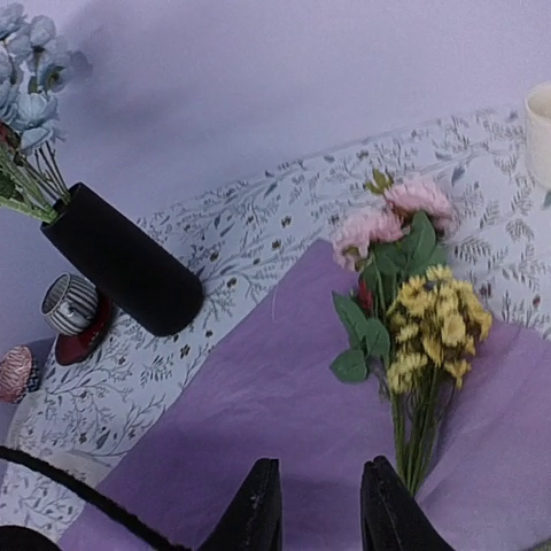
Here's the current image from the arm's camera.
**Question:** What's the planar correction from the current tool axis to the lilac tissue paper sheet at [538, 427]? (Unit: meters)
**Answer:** right by 0.160, then down by 0.113

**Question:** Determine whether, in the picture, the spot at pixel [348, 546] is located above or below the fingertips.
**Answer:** below

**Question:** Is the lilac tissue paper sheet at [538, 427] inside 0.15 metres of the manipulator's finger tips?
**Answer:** no

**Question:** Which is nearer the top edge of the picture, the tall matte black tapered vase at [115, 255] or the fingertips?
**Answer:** the tall matte black tapered vase at [115, 255]

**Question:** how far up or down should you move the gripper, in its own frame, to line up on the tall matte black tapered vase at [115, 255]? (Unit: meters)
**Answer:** down by 0.060

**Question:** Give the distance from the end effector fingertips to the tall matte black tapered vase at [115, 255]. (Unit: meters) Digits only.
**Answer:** 0.375

